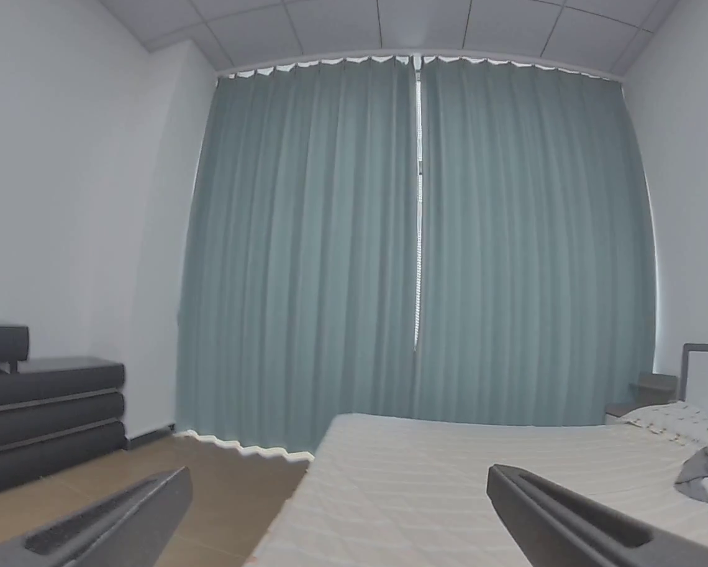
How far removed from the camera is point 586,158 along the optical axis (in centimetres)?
191.2

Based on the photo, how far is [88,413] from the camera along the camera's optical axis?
1.321m

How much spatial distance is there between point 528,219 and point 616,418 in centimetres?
137.8

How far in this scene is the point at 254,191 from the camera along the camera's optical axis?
2193 mm

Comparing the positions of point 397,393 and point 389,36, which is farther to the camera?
point 389,36

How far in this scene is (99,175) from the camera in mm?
1731

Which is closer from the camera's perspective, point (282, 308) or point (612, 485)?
point (612, 485)

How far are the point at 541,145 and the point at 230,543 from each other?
2.800m

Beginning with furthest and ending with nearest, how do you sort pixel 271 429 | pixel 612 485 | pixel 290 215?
1. pixel 290 215
2. pixel 271 429
3. pixel 612 485

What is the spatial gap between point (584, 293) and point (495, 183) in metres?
0.895

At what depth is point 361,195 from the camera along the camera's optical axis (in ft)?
6.796

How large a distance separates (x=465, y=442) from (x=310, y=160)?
194.1 cm

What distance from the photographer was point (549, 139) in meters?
1.972

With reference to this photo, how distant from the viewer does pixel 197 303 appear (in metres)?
2.118

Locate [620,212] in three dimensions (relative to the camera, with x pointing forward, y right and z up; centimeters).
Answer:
(182.7, 181.2, 52.1)

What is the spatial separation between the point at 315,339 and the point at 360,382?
380 millimetres

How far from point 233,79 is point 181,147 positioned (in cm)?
82.7

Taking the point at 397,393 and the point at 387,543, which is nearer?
the point at 387,543

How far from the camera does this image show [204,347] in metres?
2.058

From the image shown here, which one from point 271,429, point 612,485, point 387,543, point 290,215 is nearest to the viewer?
point 387,543

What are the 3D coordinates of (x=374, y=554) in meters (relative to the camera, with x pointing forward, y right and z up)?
(0.471, 0.045, -0.494)

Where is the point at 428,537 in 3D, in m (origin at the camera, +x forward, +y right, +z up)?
(0.534, 0.161, -0.513)

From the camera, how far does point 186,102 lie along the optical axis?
205.9 centimetres
